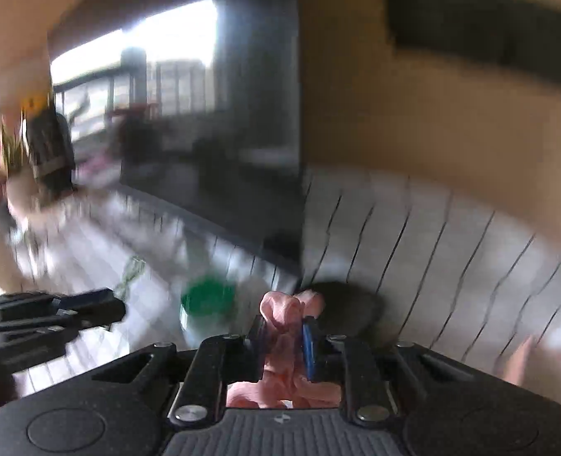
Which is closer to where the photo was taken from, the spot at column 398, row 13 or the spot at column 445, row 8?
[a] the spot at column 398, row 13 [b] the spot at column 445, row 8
b
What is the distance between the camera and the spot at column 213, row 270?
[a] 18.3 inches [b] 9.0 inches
a
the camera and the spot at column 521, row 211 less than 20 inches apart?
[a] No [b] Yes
b
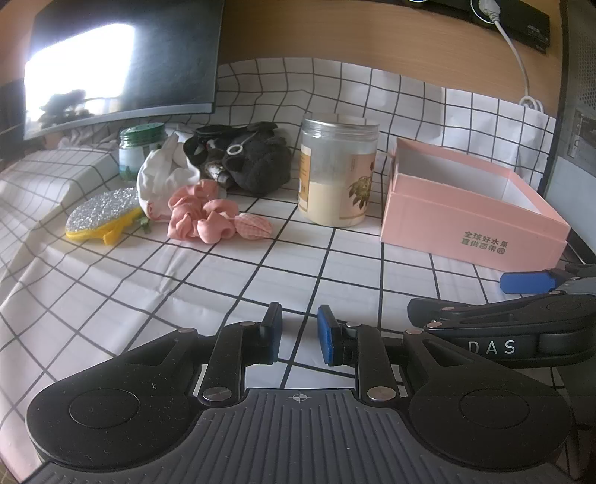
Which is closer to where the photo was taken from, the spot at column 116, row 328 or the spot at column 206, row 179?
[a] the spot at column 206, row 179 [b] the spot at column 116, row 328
b
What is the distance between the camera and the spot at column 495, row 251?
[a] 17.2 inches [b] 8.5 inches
b
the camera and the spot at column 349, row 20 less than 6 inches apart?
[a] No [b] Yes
a
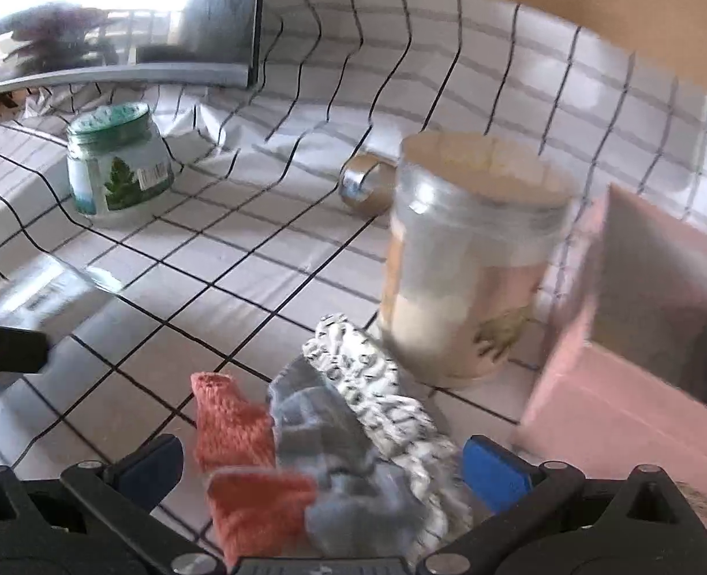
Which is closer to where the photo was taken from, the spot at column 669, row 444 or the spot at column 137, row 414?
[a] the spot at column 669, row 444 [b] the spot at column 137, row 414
a
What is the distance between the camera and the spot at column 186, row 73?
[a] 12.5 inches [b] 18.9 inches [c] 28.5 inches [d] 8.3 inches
a
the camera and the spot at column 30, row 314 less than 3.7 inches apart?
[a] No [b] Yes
a
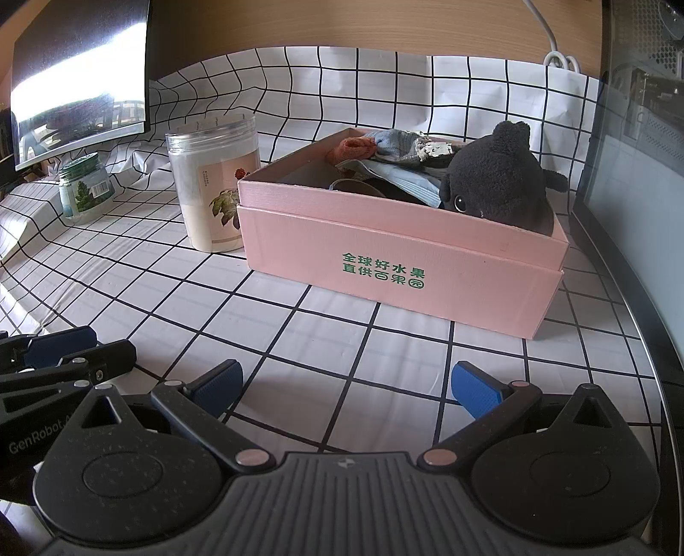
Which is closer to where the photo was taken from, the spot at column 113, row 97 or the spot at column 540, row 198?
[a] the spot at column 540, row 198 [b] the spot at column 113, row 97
a
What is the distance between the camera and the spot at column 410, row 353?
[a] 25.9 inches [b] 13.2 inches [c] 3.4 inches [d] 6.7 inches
d
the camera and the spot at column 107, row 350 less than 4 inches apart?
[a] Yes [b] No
b
